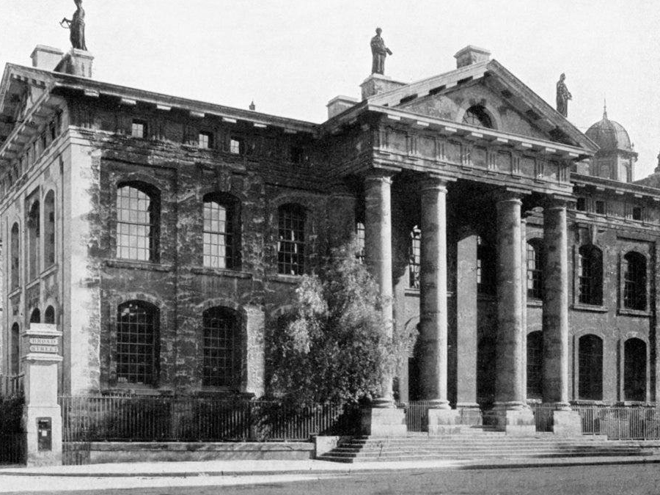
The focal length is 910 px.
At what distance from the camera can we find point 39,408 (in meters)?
22.9

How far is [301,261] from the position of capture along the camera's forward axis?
1222 inches

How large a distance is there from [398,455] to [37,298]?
43.3ft

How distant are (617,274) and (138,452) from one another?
23826 mm

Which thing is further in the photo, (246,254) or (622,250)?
(622,250)

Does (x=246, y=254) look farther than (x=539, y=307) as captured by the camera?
No

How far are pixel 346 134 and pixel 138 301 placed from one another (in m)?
8.65

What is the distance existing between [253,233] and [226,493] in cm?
1394

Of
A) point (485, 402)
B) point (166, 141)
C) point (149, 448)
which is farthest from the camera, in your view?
point (485, 402)

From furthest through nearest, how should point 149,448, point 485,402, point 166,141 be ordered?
1. point 485,402
2. point 166,141
3. point 149,448

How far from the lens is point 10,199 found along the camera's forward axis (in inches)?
1356

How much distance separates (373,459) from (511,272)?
9177 mm

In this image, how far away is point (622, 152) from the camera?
202 feet

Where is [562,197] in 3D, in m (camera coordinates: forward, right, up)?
(32.65, 8.34, 1.79)

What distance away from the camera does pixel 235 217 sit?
2981 cm

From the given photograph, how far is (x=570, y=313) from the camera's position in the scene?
3753cm

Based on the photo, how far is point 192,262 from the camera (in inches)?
1130

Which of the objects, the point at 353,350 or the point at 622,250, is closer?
the point at 353,350

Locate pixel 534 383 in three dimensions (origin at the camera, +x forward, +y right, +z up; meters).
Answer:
(36.44, 8.19, -5.42)

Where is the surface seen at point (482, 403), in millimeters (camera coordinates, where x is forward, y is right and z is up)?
(34664, 5811, -5936)

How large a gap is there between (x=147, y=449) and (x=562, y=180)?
58.7 ft

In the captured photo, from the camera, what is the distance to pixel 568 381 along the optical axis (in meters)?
37.0

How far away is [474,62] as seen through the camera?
3166 centimetres
